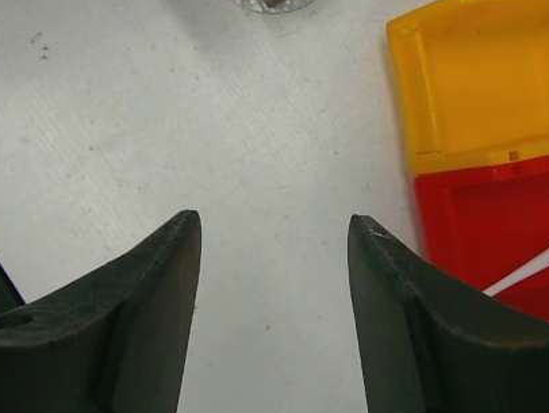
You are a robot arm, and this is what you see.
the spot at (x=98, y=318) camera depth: 7.6cm
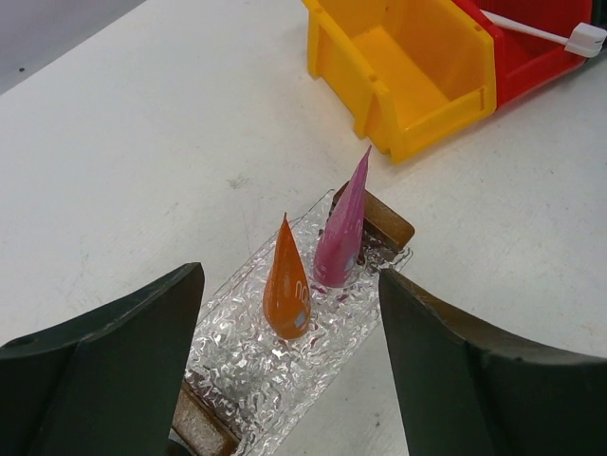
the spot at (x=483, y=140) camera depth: 37.6cm
